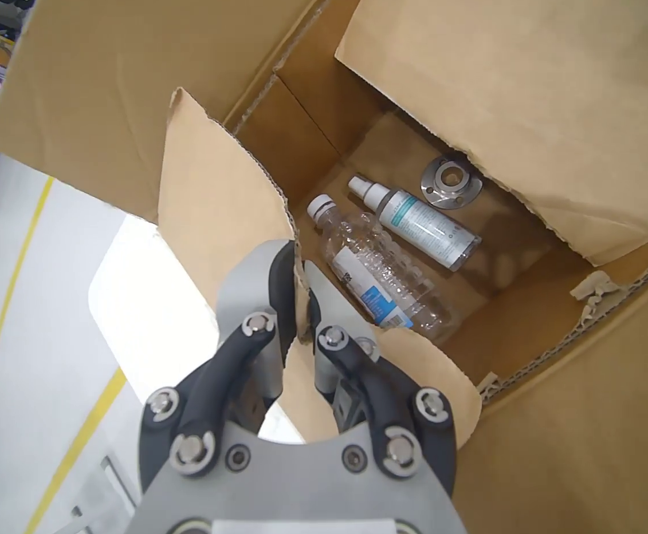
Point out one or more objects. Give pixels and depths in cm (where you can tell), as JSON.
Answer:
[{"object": "clear plastic bottle", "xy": [384, 283]}, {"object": "round metal flange", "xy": [452, 181], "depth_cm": 27.8}, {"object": "spray bottle", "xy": [424, 223], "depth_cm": 26.4}]

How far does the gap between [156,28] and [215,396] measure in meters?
0.200

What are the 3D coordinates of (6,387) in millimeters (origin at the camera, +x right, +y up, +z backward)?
(-2658, -1026, -1870)

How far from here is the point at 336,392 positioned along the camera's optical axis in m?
0.088

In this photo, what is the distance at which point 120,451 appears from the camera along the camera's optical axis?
1.340m

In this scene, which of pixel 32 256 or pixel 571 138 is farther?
pixel 32 256

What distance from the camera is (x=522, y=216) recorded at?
263 mm

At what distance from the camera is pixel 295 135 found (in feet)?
0.789

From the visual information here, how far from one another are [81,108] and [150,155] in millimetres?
47

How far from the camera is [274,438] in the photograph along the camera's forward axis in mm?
363

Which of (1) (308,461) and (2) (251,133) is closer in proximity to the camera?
(1) (308,461)

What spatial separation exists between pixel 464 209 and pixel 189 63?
26.6cm

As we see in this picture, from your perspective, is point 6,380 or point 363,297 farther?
point 6,380

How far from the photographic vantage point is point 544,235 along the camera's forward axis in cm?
25.5

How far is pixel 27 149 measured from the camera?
0.143 meters

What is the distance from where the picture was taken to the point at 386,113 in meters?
0.309

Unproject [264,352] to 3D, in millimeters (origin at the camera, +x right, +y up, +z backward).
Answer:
(-18, -26, -82)

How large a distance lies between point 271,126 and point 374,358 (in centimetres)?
19.7
